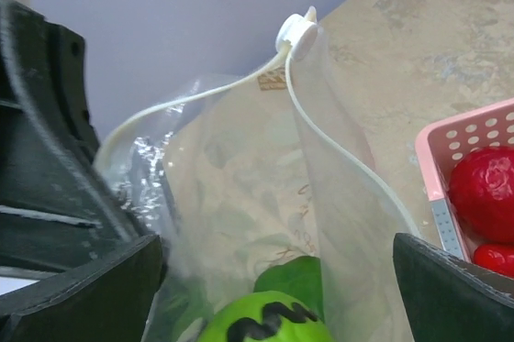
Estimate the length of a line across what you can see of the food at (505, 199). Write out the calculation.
Actual size ≈ 6.9 cm
Opposite edges: (505, 147), (505, 242)
Apparent size = 242 - 147 = 95 px
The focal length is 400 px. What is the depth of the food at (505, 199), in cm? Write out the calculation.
Depth = focal length · actual size / apparent size = 400 · 6.9 / 95 = 29.1 cm
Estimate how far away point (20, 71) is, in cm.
14.3
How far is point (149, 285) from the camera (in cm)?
13.2
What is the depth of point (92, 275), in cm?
9.5
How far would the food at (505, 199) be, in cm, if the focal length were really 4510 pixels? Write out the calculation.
Depth = focal length · actual size / apparent size = 4510 · 6.9 / 95 = 327.6 cm
